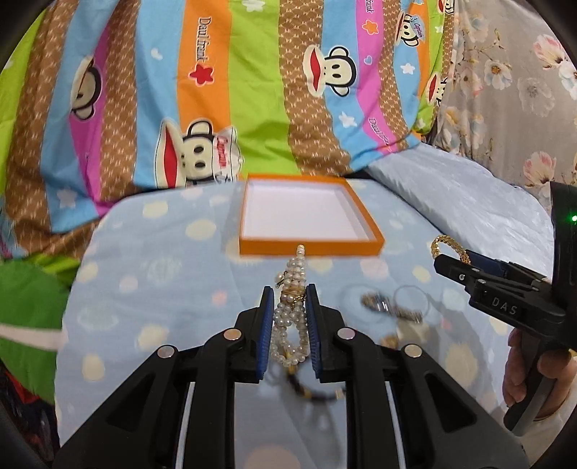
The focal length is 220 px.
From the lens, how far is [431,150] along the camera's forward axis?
808 mm

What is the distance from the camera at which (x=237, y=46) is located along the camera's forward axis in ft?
1.389

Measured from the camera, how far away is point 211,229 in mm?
334

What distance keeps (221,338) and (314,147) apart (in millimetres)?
560

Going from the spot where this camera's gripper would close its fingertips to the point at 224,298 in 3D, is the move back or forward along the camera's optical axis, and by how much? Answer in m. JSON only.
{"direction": "forward", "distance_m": 0.113}

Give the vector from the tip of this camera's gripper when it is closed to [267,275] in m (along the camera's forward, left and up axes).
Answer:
(0.146, 0.026, -0.016)

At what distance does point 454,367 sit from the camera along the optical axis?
0.177 meters

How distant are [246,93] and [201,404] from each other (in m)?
0.605

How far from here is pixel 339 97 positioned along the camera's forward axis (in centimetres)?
59.4

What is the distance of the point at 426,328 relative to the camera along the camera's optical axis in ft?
0.739

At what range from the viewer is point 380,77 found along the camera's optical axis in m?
0.631

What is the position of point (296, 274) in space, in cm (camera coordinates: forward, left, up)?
(14.2, -0.6, -2.6)

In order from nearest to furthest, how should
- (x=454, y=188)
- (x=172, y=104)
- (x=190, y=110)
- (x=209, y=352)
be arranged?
(x=209, y=352)
(x=172, y=104)
(x=190, y=110)
(x=454, y=188)

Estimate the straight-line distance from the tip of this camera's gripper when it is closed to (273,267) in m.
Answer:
0.159

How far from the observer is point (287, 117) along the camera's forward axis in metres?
0.523

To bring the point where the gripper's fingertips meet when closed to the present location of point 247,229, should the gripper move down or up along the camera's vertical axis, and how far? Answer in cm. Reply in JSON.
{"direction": "up", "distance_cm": 4.2}

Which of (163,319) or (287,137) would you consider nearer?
(163,319)

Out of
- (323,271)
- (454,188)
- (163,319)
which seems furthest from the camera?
(454,188)

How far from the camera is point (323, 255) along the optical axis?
0.305m

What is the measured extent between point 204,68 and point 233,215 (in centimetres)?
40.4

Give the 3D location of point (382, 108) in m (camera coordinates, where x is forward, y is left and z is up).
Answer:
(0.677, -0.351, 0.468)

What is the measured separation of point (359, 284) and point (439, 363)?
0.504 feet

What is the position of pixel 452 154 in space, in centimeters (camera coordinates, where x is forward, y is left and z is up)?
(81.7, -80.6, 39.3)

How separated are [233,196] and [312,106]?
372 mm

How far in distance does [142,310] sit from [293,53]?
0.702m

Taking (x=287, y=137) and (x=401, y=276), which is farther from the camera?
(x=287, y=137)
